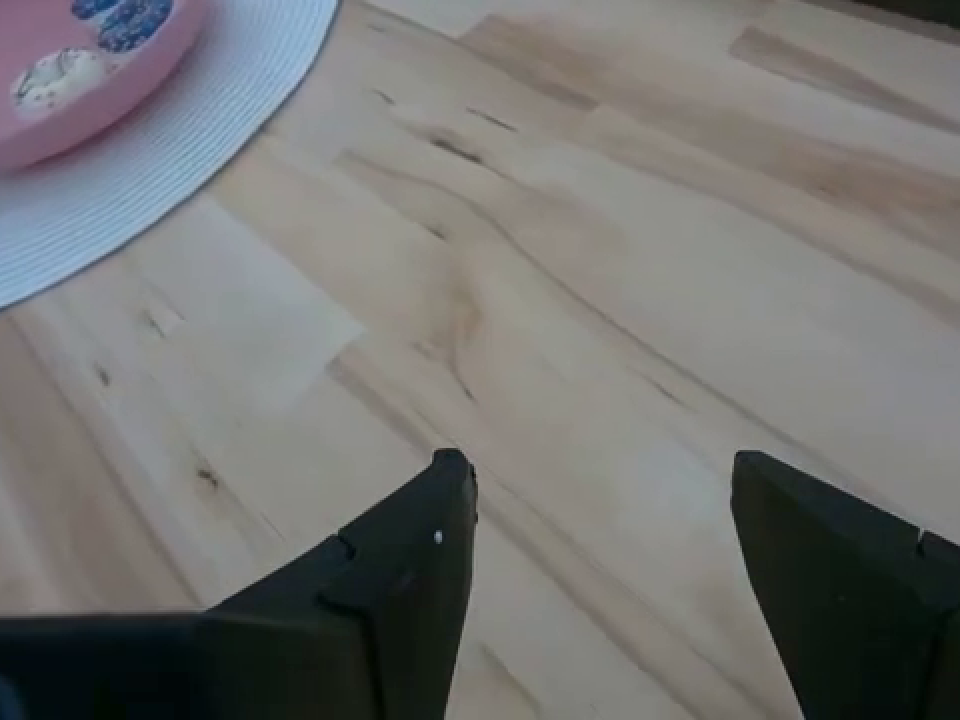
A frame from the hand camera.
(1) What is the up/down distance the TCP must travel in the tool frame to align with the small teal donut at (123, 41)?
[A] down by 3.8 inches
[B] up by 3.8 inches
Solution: [B]
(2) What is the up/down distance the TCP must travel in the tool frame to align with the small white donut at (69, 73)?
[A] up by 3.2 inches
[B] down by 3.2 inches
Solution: [A]
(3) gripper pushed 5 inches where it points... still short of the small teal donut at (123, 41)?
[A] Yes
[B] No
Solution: [A]
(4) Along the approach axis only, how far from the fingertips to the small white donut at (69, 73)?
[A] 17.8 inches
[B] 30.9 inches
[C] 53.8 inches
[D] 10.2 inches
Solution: [D]
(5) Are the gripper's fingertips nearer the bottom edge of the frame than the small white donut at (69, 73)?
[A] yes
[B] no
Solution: [A]
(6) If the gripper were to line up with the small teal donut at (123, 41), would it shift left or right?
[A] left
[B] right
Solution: [A]
